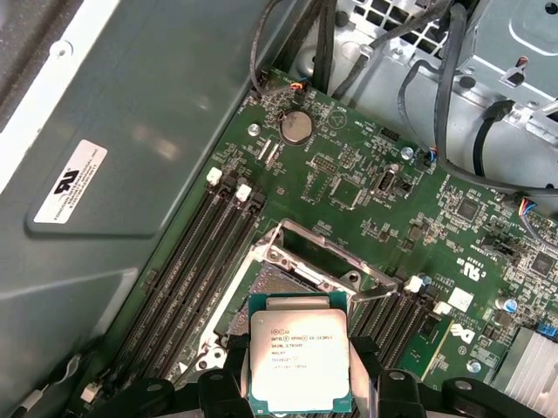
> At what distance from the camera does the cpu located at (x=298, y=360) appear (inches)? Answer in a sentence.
The camera sees the cpu located at (x=298, y=360) at a depth of 5.6 inches.
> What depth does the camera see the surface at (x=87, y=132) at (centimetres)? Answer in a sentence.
The z-distance from the camera to the surface at (x=87, y=132) is 10.7 centimetres.
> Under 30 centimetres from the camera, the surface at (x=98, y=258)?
yes
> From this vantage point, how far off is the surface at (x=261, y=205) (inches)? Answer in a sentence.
Looking through the camera, the surface at (x=261, y=205) is about 8.6 inches away.
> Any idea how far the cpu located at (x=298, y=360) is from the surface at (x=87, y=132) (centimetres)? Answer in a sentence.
Measured point to point, the cpu located at (x=298, y=360) and the surface at (x=87, y=132) are 11.5 centimetres apart.
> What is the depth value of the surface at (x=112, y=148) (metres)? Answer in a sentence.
The camera sees the surface at (x=112, y=148) at a depth of 0.124 metres.
